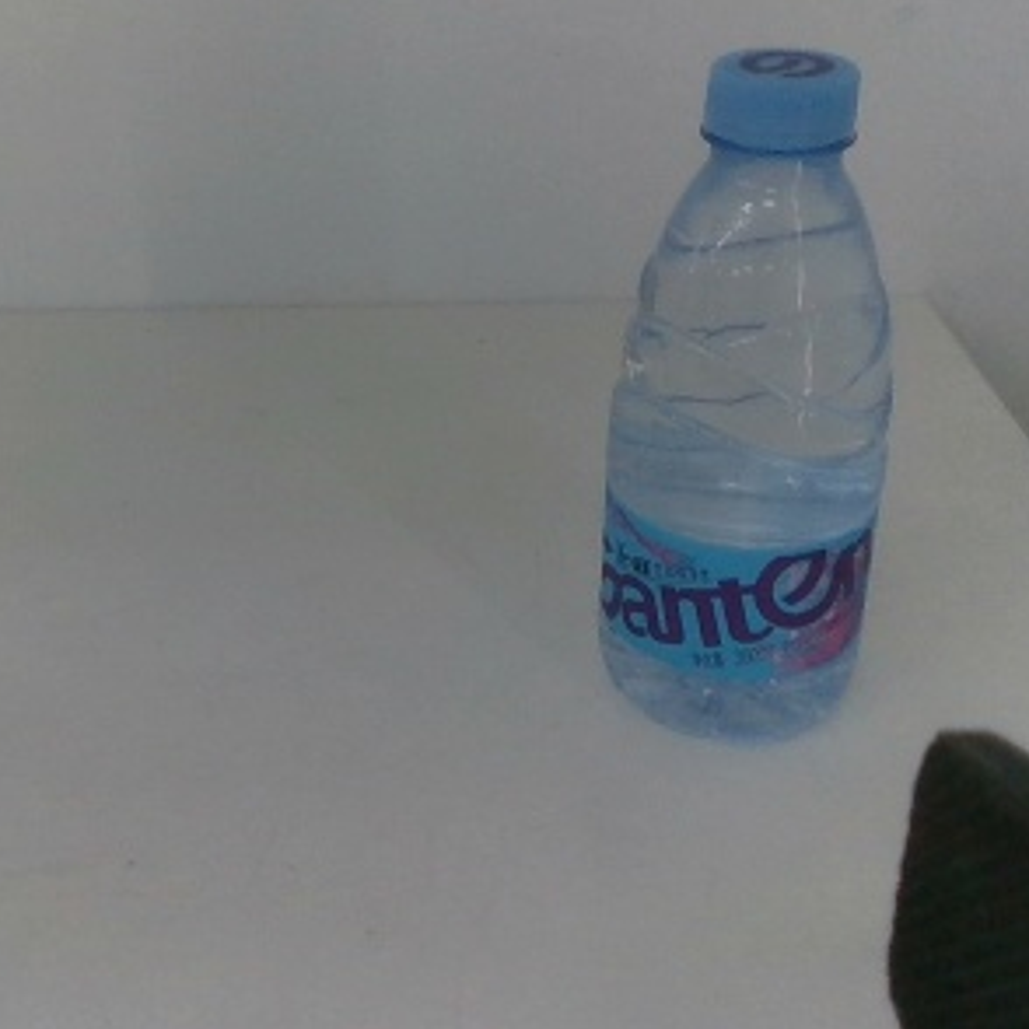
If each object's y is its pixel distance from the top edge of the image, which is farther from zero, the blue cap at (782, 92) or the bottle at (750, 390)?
the bottle
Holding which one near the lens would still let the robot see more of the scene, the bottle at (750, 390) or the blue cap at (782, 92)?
the blue cap
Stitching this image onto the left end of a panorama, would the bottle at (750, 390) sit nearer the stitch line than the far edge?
yes
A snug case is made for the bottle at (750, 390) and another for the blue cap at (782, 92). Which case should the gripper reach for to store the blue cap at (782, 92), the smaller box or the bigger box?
the smaller box
